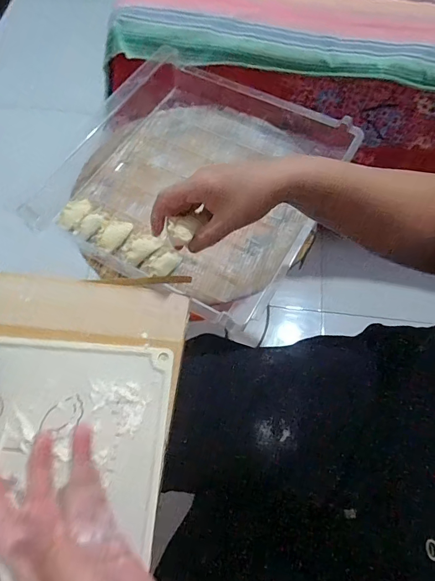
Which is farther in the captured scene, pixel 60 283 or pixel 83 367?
pixel 60 283

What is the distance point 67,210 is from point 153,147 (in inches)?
6.83

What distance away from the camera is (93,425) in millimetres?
356

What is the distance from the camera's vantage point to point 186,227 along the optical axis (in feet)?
1.260

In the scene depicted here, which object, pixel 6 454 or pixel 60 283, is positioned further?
pixel 60 283

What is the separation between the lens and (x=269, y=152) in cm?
61.8

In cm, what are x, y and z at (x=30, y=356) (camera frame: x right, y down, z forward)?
(-18.0, 6.3, 38.2)

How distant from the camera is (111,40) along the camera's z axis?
69.0 cm

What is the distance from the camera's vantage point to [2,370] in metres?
0.377

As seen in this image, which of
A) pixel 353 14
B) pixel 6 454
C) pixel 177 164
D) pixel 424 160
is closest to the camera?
pixel 6 454

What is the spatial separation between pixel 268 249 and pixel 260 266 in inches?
1.19

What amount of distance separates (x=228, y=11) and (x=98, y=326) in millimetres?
662

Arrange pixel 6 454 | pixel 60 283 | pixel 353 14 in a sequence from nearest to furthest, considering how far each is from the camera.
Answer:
pixel 6 454 < pixel 60 283 < pixel 353 14

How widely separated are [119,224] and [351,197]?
0.312 m

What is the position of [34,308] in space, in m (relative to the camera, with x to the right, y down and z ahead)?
(-0.187, 0.018, 0.404)

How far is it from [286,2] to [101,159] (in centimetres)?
43.9

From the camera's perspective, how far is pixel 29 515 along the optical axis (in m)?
0.243

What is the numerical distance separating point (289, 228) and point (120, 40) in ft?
1.498

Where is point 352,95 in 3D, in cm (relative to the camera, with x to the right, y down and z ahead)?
(23.7, -34.3, 70.0)

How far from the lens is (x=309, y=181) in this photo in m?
0.354

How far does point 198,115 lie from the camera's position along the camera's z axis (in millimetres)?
653

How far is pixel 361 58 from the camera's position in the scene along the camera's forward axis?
0.656 meters
